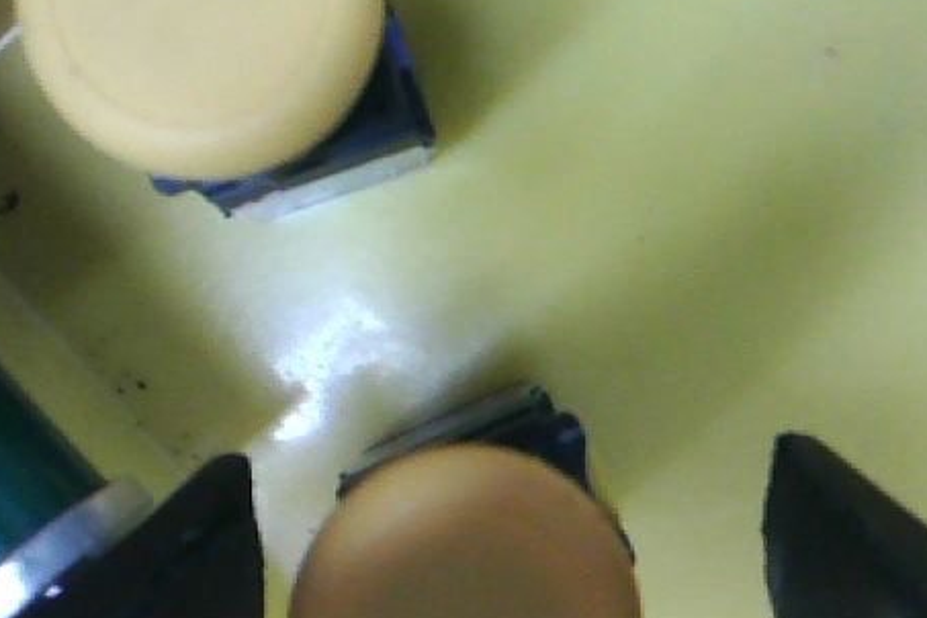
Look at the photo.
Q1. Would pulling the yellow tray at x=803, y=119 to the left bring it closer to the centre of the photo?
A1. yes

Q2. Suppose the image were accidentally flipped top-to-bottom. On which side of centre would the yellow tray at x=803, y=119 then be, right or left?
A2. right

Q3. Would rotating the camera to the left push the yellow button at x=201, y=5 further from the centre of view?
A3. no

